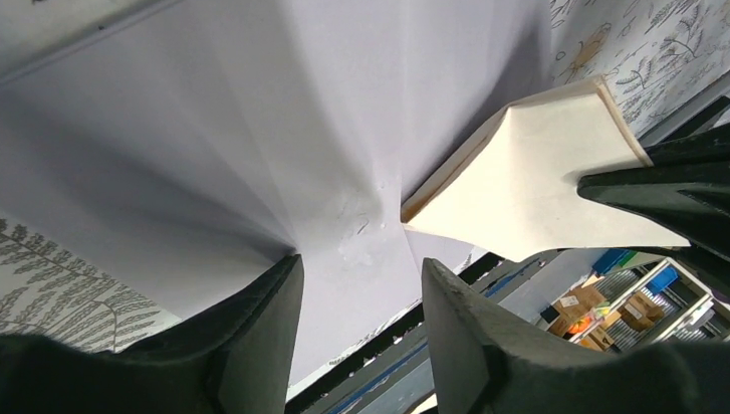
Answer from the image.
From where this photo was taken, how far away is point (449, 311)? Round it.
roughly 4 in
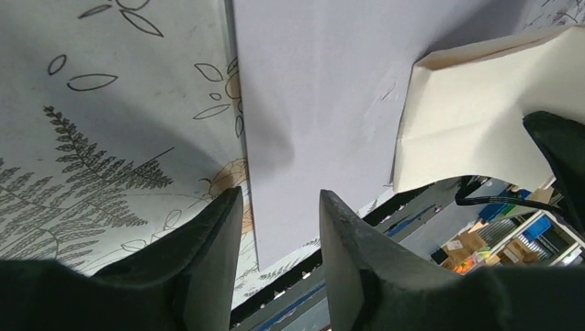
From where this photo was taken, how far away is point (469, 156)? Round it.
roughly 9 in
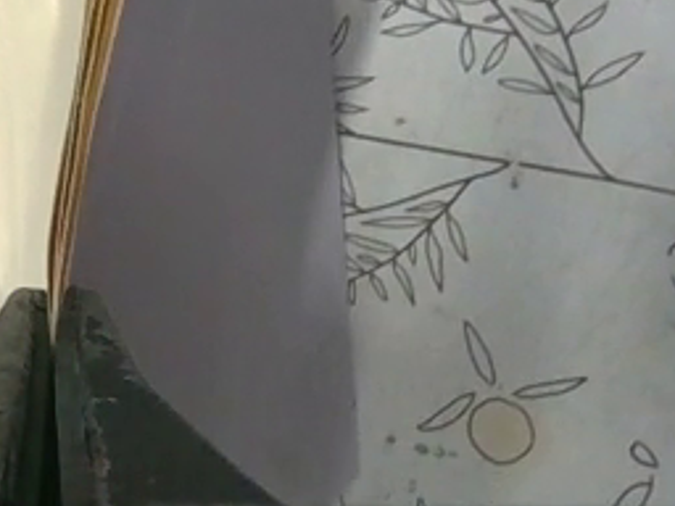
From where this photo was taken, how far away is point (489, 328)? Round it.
roughly 7 in
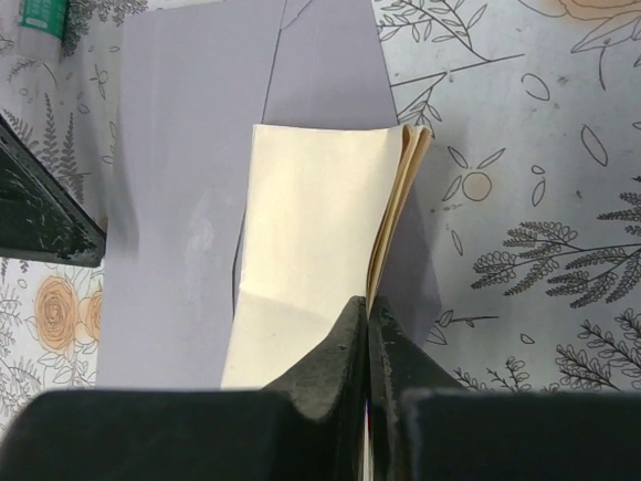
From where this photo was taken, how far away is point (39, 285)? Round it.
roughly 11 in
